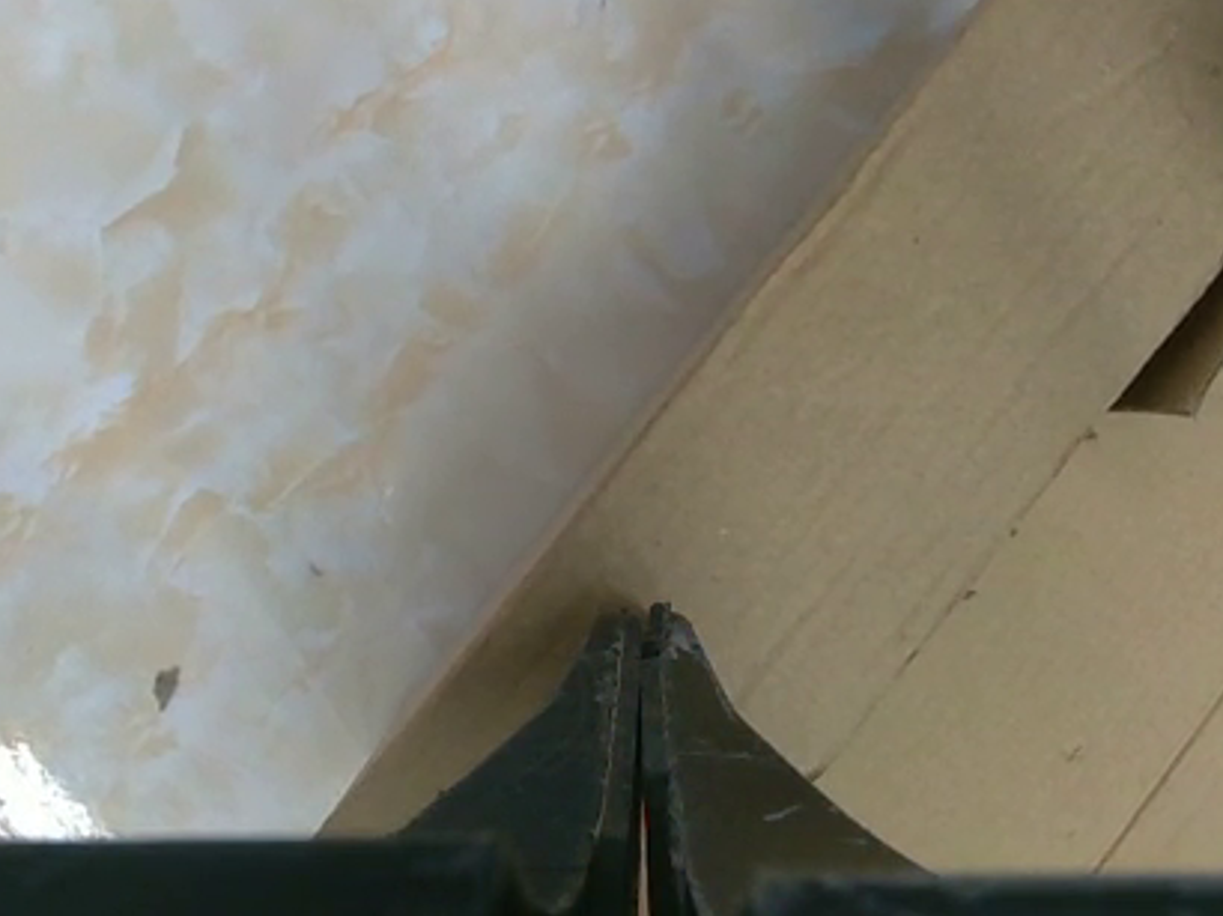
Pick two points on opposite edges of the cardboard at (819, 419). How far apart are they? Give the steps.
Actual size ≈ 4.7 cm
Endpoints: (717, 337), (991, 558)
Size in the image = √((991 − 717)² + (558 − 337)²) = 352 px
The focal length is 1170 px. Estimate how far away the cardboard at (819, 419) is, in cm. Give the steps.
Depth = focal length × actual size ÷ size in the image = 1170 × 4.7 ÷ 352 = 15.6 cm
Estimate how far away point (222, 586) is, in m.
0.229
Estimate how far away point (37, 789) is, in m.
0.225
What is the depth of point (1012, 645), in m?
0.253
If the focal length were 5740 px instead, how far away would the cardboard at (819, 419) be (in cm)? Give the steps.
Depth = focal length × actual size ÷ size in the image = 5740 × 4.7 ÷ 352 = 76.6 cm
